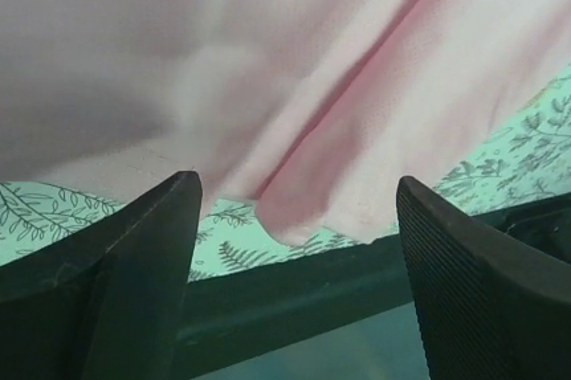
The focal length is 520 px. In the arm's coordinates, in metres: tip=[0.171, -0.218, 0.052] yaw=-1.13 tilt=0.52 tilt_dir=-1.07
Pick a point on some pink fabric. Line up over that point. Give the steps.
Pink fabric: at (296, 1)
Going straight down, the gripper lands at: (235, 97)
Gap right in the picture: about 0.023 m
Gap up in the picture: about 0.031 m
Picture right, in the arm's axes = (cos(yaw), sin(yaw)) = (cos(-1.13), sin(-1.13)) = (0.427, -0.904)
Picture up, in the arm's axes = (-sin(yaw), cos(yaw)) = (0.904, 0.427)
Move = gap right * picture right + gap up * picture up = 0.023 * (0.427, -0.904) + 0.031 * (0.904, 0.427) = (0.038, -0.008) m
Target = tip + move = (0.171, -0.218) + (0.038, -0.008) = (0.209, -0.226) m
Distance to move = sqrt(0.038^2 + (-0.008)^2) = 0.039 m
Lined up already (within 0.02 m)? 0.039 >= 0.02, so no
